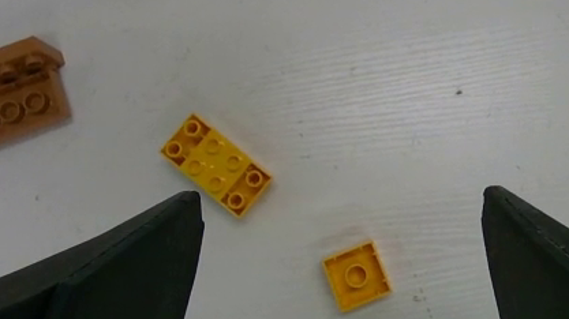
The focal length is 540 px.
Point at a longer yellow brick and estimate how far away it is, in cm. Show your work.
Pixel: (216, 166)
Edge pixels: (177, 132), (257, 200)
Span in pixels = √((257 - 177)² + (200 - 132)²) = 105 px
Actual span ≈ 6.3 cm
Depth = focal length × actual span / span in pixels = 540 × 6.3 / 105 = 32.4 cm
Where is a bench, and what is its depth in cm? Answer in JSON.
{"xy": [11, 111], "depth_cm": 32.9}
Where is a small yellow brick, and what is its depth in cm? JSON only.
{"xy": [358, 274], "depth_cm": 30.9}
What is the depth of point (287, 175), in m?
0.335
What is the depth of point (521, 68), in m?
0.350
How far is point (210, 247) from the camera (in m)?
0.326
